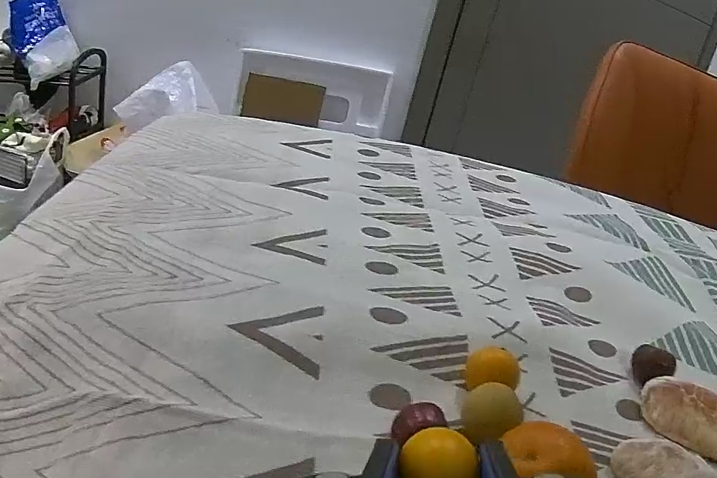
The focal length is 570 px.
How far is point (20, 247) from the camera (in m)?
0.25
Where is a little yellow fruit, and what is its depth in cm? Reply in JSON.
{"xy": [438, 462], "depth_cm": 13.4}
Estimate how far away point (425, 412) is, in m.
0.21
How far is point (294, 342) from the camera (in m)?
0.25
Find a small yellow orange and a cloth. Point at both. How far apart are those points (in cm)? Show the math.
Small yellow orange: at (492, 363), depth ≈ 25.2 cm
Cloth: at (231, 301), depth ≈ 25.8 cm
Offset across the image ≈ 12.7 cm
Depth offset = 25.8 - 25.2 = 0.6 cm
Total distance = √(offset across the image² + depth offset²) = √(12.7² + 0.6²) = 12.7 cm
